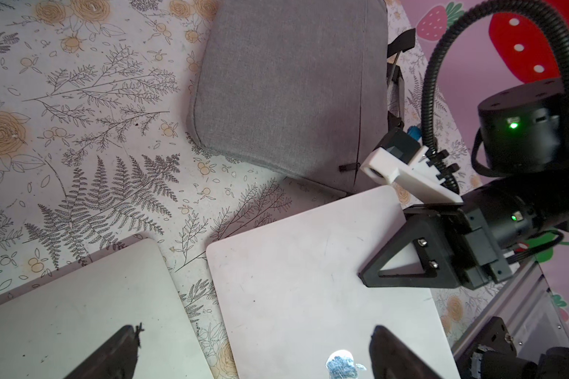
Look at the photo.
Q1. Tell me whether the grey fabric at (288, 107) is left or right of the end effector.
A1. right

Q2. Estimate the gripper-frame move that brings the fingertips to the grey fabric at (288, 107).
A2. right 0.038 m, up 0.035 m, forward 0.268 m

